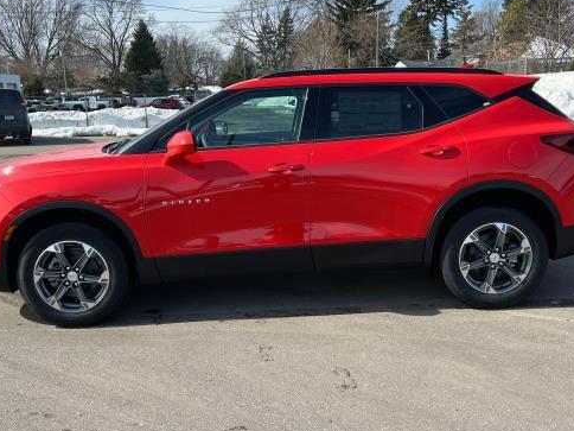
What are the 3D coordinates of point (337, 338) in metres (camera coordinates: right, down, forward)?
(0.35, 0.85, 4.29)

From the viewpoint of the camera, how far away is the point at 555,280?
18.0ft

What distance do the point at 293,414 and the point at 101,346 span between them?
161 cm

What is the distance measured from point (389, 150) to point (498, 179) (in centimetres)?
84

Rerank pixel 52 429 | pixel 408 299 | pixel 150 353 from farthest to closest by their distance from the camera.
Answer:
pixel 408 299 → pixel 150 353 → pixel 52 429

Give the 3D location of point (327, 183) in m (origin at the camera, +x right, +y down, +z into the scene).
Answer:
(0.29, -0.23, 4.44)

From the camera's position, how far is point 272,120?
463cm

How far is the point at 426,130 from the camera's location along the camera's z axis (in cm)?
460

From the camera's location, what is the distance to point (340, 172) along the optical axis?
4.45m

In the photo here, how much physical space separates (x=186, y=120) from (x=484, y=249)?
2.44m

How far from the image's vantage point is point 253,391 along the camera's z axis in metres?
3.59

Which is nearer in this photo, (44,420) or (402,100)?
(44,420)

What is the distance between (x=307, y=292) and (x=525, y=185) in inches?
76.8

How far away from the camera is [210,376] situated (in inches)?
148

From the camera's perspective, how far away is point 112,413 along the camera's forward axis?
3.37 metres

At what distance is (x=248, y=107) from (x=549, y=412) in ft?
9.30

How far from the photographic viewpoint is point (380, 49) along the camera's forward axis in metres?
65.6

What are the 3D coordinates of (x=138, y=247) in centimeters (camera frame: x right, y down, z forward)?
(-107, 23, 446)

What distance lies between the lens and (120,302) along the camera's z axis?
180 inches

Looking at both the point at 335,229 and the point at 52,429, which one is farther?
the point at 335,229

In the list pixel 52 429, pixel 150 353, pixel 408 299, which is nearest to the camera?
pixel 52 429

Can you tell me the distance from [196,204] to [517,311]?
8.46ft

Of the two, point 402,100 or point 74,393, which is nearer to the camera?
point 74,393
